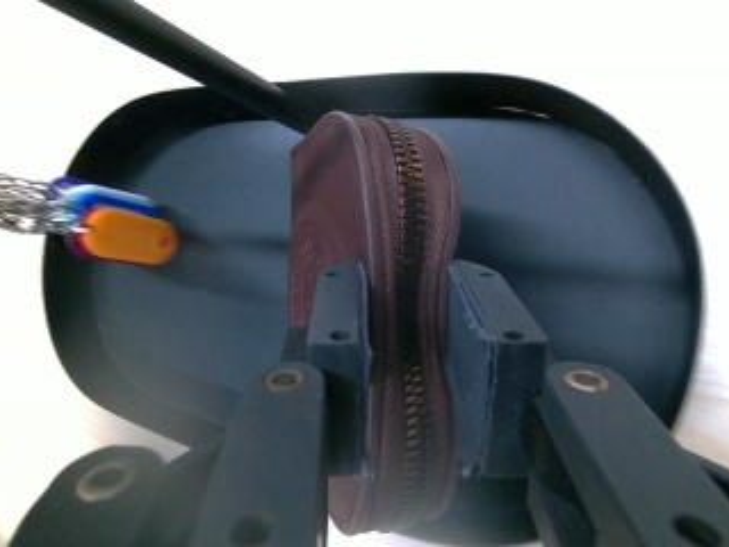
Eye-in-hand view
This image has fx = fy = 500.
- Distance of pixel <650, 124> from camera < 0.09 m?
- no
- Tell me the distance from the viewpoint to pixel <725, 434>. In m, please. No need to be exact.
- 0.15 m
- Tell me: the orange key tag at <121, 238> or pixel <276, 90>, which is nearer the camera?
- pixel <276, 90>
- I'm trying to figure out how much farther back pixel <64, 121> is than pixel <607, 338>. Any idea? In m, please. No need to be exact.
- 0.15 m
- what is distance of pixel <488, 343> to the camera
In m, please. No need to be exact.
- 0.08 m
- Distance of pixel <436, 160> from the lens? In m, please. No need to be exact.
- 0.12 m
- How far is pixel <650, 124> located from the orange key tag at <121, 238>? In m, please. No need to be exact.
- 0.22 m
